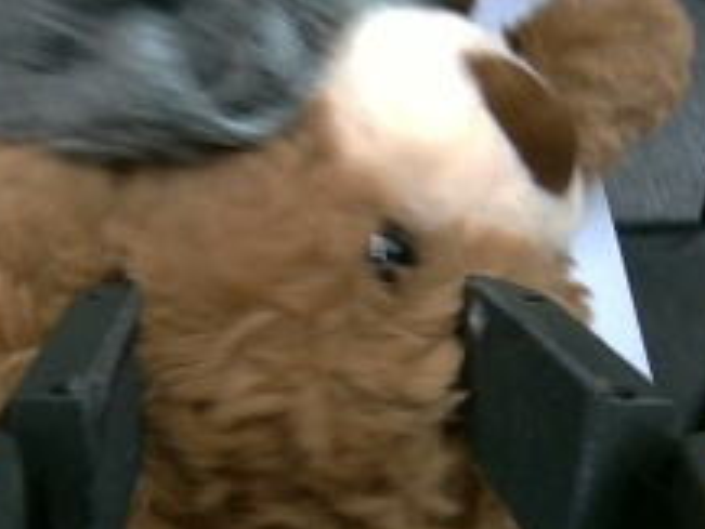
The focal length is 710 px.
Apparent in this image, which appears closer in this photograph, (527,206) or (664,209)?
(527,206)

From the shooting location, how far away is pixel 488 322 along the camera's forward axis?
8.9 centimetres

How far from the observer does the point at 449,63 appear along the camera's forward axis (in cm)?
11.2

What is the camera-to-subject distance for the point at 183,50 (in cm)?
9.6

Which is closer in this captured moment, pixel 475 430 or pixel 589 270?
pixel 475 430

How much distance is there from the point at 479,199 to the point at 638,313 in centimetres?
26.2

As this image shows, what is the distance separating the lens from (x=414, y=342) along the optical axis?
0.289ft

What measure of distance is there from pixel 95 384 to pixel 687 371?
11.91 inches

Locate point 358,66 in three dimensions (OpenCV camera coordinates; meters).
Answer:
(0.001, -0.030, 0.108)

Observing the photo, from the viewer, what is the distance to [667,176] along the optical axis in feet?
3.58

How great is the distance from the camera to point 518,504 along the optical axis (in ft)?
0.27

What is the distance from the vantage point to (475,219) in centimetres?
10.1

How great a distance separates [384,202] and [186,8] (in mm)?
39

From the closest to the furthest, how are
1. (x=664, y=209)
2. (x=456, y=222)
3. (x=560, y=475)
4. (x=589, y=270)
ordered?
(x=560, y=475) → (x=456, y=222) → (x=589, y=270) → (x=664, y=209)

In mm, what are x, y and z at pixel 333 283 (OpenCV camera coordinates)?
(-3, 3, 95)

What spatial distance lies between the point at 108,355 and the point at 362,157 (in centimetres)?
4.9

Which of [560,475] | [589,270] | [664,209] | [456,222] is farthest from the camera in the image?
[664,209]

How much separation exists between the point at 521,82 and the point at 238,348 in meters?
0.06

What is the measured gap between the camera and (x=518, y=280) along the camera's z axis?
0.328ft

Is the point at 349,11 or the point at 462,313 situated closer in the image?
the point at 462,313

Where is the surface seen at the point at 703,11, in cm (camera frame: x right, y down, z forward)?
(57.5, -42.1, 128.0)

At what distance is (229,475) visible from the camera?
8.3cm
